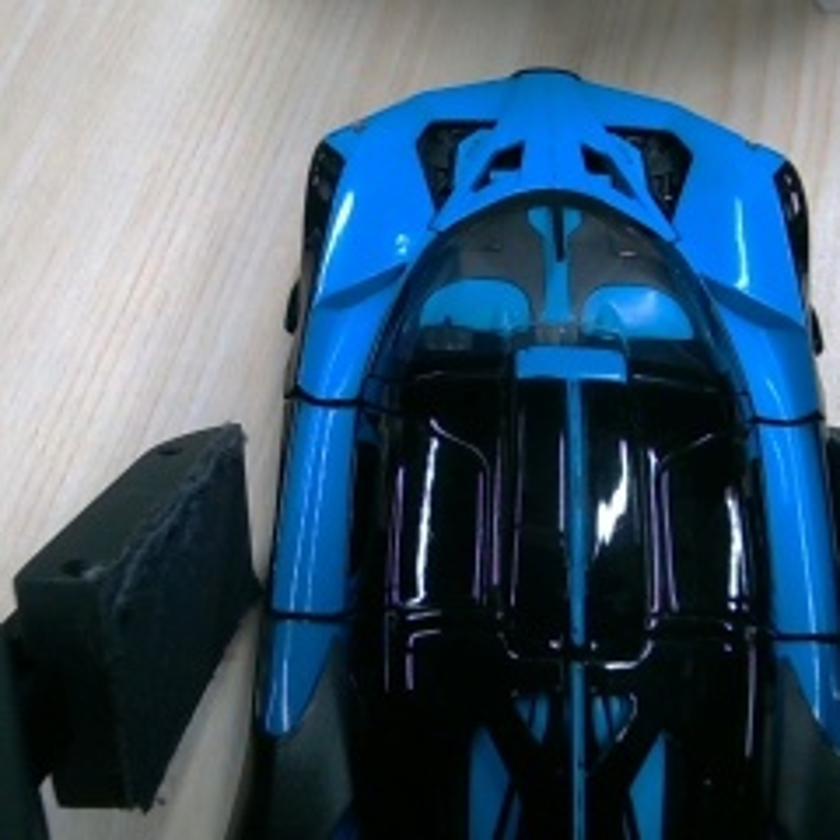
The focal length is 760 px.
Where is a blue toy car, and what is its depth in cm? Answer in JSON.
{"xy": [554, 673], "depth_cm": 6.9}
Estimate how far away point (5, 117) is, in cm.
13.5
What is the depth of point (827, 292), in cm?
12.1
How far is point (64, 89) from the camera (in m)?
0.138
